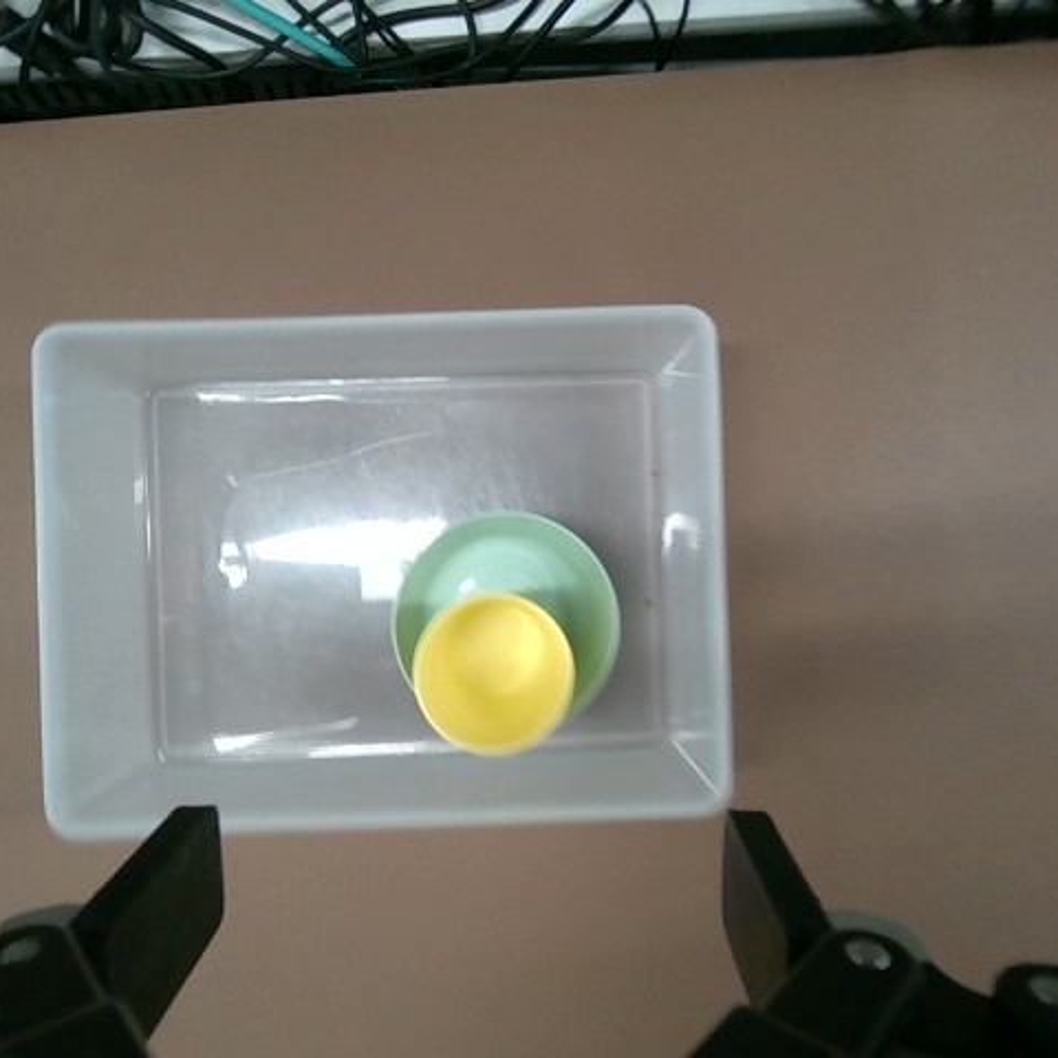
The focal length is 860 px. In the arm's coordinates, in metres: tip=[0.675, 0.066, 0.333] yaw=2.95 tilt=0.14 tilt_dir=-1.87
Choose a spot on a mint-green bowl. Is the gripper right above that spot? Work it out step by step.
Mint-green bowl: at (512, 552)
Where the gripper would land: (500, 690)
Gap right in the picture ≈ 0.007 m
Gap up in the picture ≈ 0.071 m
Picture right, in the arm's axes = (cos(yaw), sin(yaw)) = (cos(2.95), sin(2.95)) = (-0.982, 0.190)
Picture up, in the arm's axes = (-sin(yaw), cos(yaw)) = (-0.190, -0.982)
Move = gap right × picture right + gap up × picture up = 0.007 × (-0.982, 0.190) + 0.071 × (-0.190, -0.982) = (-0.020, -0.068) m
Target = tip + move = (0.675, 0.066) + (-0.020, -0.068) = (0.655, -0.002) m
Length of the move = √((-0.020)² + (-0.068)²) = 0.071 m
Lined up (within 0.02 m)? 0.071 ≥ 0.02, so no
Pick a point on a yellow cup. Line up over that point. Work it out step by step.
Yellow cup: at (492, 662)
Where the gripper would land: (500, 690)
Gap right in the picture ≈ -0.004 m
Gap up in the picture ≈ 0.014 m
Picture right, in the arm's axes = (cos(yaw), sin(yaw)) = (cos(2.95), sin(2.95)) = (-0.982, 0.190)
Picture up, in the arm's axes = (-sin(yaw), cos(yaw)) = (-0.190, -0.982)
Move = gap right × picture right + gap up × picture up = -0.004 × (-0.982, 0.190) + 0.014 × (-0.190, -0.982) = (0.001, -0.015) m
Target = tip + move = (0.675, 0.066) + (0.001, -0.015) = (0.676, 0.051) m
Length of the move = √(0.001² + (-0.015)²) = 0.015 m
Lined up to begin with (within 0.02 m)? 0.015 < 0.02, so yes
